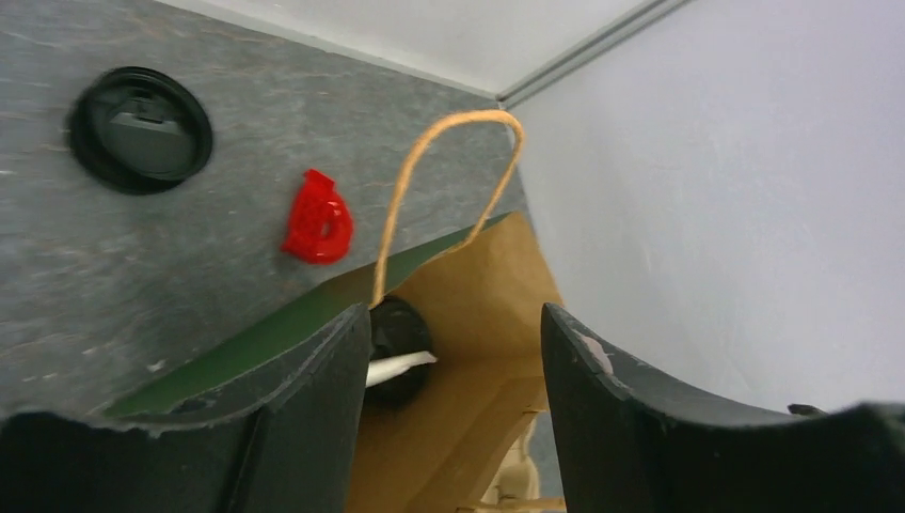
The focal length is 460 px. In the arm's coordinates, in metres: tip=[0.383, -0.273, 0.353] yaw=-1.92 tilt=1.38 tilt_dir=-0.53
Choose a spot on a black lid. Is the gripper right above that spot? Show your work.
Black lid: pixel (140, 125)
Where the gripper would land: (165, 407)
Offset right in the image ≈ -0.080 m
Offset up in the image ≈ 0.205 m
Image right, in the arm's axes = (cos(yaw), sin(yaw)) = (cos(-1.92), sin(-1.92)) = (-0.342, -0.940)
Image up, in the arm's axes = (-sin(yaw), cos(yaw)) = (0.940, -0.342)
Move = offset right · image right + offset up · image up = -0.080 · (-0.342, -0.940) + 0.205 · (0.940, -0.342) = (0.220, 0.005) m
Goal = tip + move = (0.383, -0.273) + (0.220, 0.005) = (0.603, -0.268) m
Distance to move = √(0.220² + 0.005²) = 0.220 m
Lined up (within 0.02 m)? 0.220 ≥ 0.02, so no
